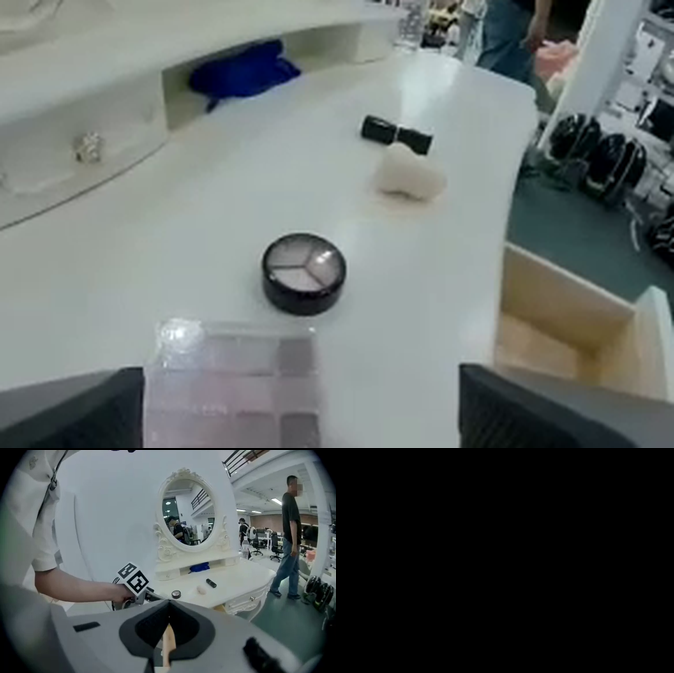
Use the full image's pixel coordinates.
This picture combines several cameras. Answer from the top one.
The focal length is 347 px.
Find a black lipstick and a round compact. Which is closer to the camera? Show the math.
Black lipstick: at (395, 132), depth ≈ 34.8 cm
Round compact: at (301, 273), depth ≈ 19.2 cm
Compare the depths: 19.2 < 34.8
Closer to the camera: round compact
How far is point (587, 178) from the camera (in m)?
1.818
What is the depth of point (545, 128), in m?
2.247
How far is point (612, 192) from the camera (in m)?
1.697
